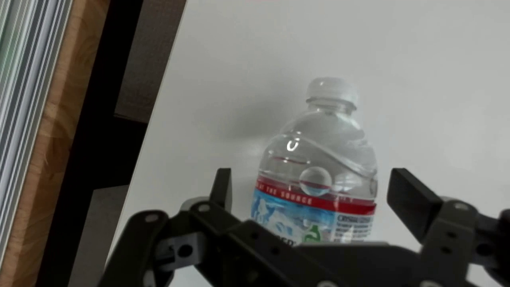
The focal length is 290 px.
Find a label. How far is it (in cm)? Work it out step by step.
Pixel: (294, 213)
Edges: (252, 205), (369, 231)
Apparent span = √((369 − 252)² + (231 − 205)²) = 120 px
Actual span ≈ 6.0 cm
Depth = focal length × actual span / apparent span = 290 × 6.0 / 120 = 14.5 cm
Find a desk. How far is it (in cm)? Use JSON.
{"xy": [446, 99], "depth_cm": 18.2}
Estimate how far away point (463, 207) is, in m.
0.114
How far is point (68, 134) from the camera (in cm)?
30.6
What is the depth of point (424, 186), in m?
0.134
